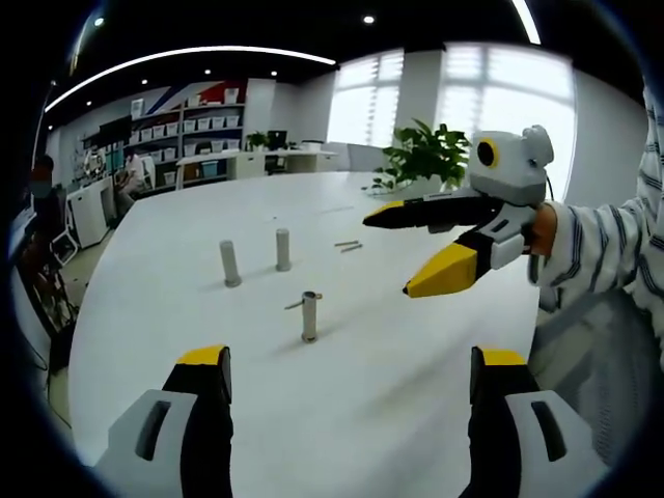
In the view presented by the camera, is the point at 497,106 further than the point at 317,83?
No

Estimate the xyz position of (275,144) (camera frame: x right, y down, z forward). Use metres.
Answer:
(-1.184, -1.803, 3.184)

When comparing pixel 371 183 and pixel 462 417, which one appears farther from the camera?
pixel 371 183

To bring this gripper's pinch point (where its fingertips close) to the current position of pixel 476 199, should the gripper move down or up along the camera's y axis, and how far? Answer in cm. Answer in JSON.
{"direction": "up", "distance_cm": 11.0}

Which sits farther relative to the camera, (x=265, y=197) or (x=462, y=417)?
(x=265, y=197)

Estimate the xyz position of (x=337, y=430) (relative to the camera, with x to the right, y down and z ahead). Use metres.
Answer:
(-0.008, 0.148, 0.141)

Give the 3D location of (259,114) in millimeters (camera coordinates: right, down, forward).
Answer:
(-2052, -3274, 4126)

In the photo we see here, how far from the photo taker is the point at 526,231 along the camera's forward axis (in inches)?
5.06

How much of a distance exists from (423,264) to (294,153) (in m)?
3.093

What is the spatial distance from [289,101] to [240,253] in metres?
5.828

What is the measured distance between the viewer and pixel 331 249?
0.414m

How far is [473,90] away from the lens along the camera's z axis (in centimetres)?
170.4

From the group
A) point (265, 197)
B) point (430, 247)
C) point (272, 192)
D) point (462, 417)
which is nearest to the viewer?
point (462, 417)

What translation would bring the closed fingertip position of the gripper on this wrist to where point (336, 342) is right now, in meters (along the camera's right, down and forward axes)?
(-0.015, 0.040, 0.113)

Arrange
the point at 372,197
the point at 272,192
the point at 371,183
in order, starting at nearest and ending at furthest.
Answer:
1. the point at 272,192
2. the point at 372,197
3. the point at 371,183

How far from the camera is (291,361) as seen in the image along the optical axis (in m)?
0.198

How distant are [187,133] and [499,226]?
5.266 meters

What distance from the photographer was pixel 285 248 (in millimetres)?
321

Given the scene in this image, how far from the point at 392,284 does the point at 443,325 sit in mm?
104

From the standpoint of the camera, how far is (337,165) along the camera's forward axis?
3.438 metres

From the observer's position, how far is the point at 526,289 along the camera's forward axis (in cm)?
35.6

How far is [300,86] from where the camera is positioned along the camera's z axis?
4338 millimetres

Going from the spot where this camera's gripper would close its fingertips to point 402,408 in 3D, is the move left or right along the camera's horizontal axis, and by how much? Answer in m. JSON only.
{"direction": "right", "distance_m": 0.048}

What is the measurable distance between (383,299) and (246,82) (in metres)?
5.729

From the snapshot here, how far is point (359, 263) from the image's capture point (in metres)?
0.384

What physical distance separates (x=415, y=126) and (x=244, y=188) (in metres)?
2.528

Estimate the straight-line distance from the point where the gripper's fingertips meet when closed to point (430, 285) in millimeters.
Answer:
59
